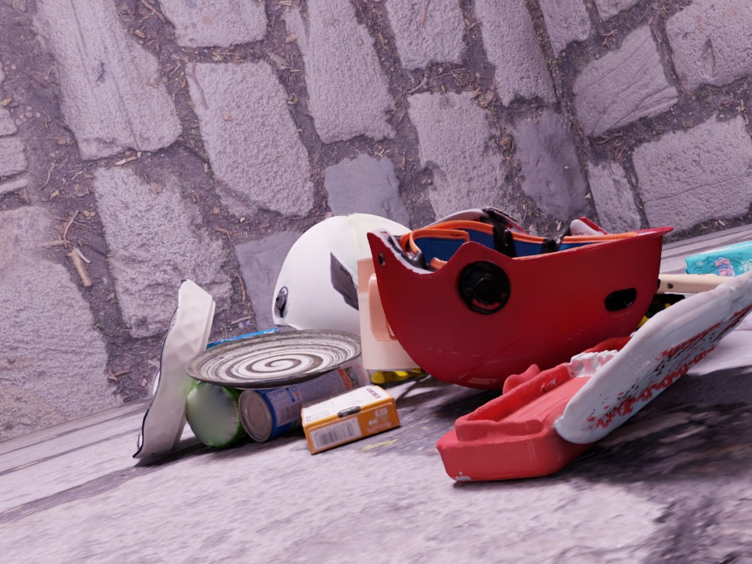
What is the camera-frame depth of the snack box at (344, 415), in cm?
67.3
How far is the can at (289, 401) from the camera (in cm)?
78.0
